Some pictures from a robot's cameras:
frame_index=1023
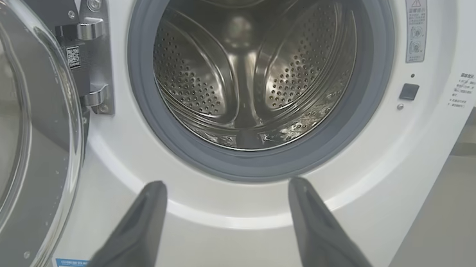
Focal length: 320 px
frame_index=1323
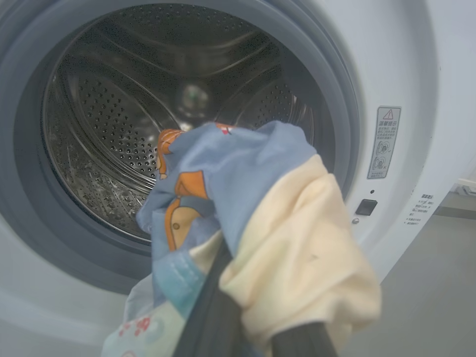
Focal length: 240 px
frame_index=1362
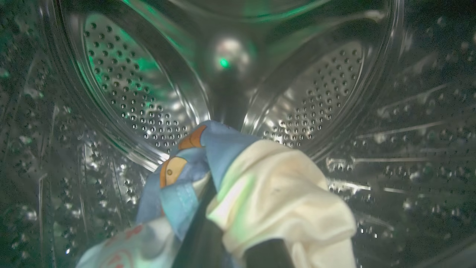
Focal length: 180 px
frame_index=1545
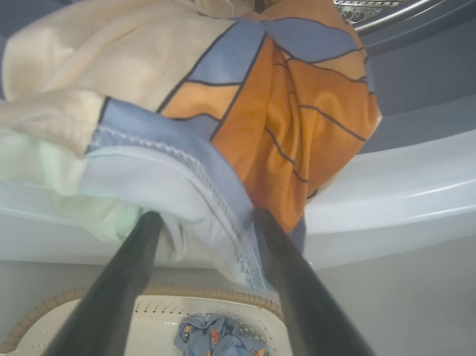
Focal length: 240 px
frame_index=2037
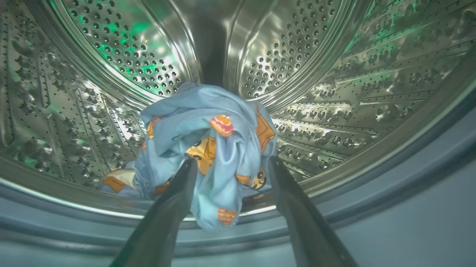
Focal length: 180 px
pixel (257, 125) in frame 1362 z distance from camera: 329 millimeters
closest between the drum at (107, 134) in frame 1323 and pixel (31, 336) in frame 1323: Pixel (31, 336) in frame 1323
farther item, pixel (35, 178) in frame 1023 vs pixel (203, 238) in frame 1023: Pixel (203, 238) in frame 1023
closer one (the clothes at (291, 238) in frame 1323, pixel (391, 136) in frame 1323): The clothes at (291, 238) in frame 1323
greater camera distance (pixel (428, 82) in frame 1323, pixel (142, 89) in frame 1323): Pixel (142, 89) in frame 1323
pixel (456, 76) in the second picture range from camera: 189 millimeters
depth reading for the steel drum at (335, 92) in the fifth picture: 308 millimeters
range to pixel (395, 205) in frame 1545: 189 millimeters
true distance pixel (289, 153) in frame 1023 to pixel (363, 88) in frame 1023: 143 millimeters
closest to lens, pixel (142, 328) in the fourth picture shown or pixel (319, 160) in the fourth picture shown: Pixel (319, 160) in the fourth picture shown
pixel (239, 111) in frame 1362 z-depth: 308 millimeters
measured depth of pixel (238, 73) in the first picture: 744 millimeters
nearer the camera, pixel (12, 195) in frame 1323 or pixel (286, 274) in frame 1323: Pixel (286, 274) in frame 1323
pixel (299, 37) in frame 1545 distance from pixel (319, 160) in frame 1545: 56 millimeters
